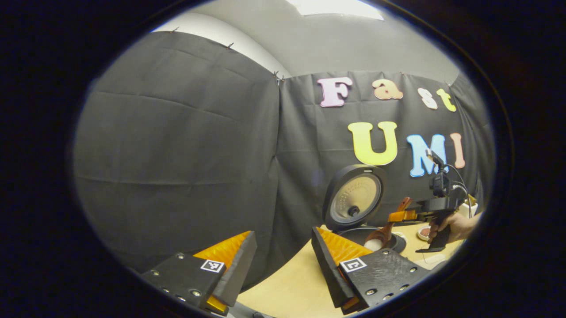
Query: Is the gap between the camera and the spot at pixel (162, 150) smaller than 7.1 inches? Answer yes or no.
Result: No.
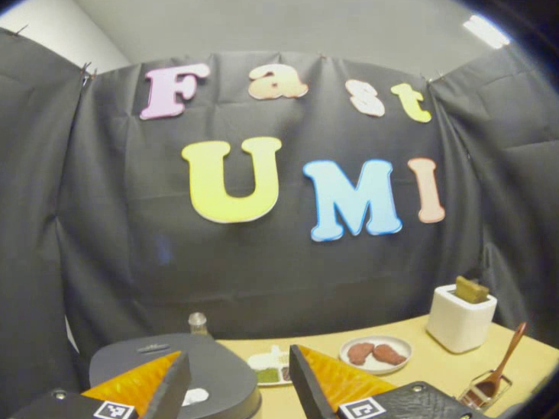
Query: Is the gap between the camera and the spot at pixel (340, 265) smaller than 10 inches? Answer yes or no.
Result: No.
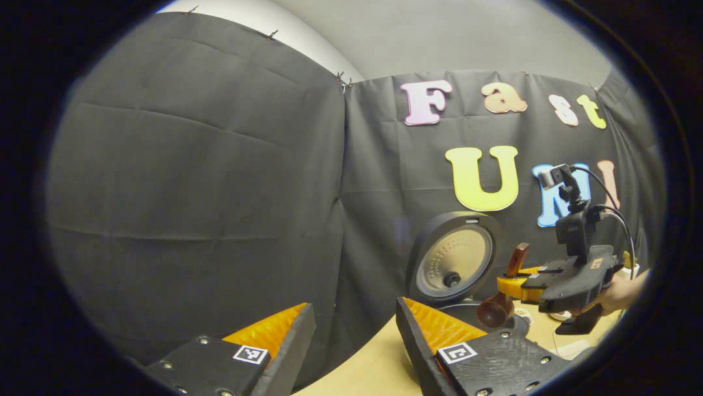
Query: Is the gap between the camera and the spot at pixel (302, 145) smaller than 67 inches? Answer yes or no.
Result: Yes.
